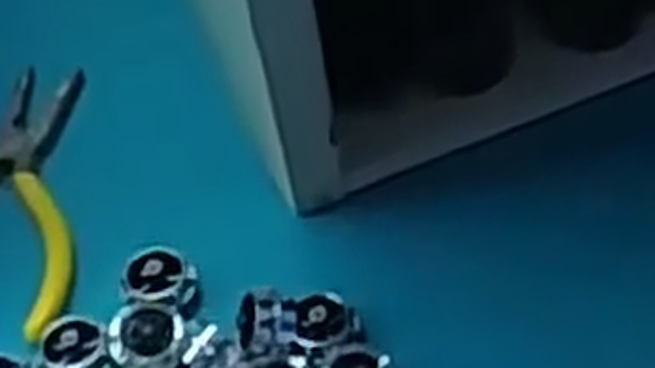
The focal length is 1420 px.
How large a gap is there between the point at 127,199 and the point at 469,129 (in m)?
0.128

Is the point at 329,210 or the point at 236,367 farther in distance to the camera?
the point at 329,210

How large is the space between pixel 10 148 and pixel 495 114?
0.180 metres

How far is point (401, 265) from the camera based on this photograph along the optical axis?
0.504 m

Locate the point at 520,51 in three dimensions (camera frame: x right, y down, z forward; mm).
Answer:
(73, -50, 535)

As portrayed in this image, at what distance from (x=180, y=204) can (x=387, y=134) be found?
0.261ft

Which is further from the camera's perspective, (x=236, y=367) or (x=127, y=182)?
(x=127, y=182)

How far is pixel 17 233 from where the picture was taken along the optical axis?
0.520m

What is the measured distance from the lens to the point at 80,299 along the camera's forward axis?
1.627 feet

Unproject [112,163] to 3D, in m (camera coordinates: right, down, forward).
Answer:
(-0.079, -0.008, 0.538)

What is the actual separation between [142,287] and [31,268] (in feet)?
0.155

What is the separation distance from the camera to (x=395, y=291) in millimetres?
499

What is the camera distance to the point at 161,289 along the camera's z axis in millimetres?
485

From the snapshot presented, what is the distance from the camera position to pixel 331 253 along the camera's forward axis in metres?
0.506

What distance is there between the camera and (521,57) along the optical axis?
53.5 centimetres

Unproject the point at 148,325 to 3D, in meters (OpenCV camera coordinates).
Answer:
(-0.059, 0.047, 0.473)

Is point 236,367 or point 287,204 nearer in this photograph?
point 236,367

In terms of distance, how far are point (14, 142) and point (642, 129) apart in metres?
0.233

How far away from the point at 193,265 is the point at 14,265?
6.4 centimetres

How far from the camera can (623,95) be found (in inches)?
20.65

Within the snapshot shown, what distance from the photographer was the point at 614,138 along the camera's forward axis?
0.520 meters
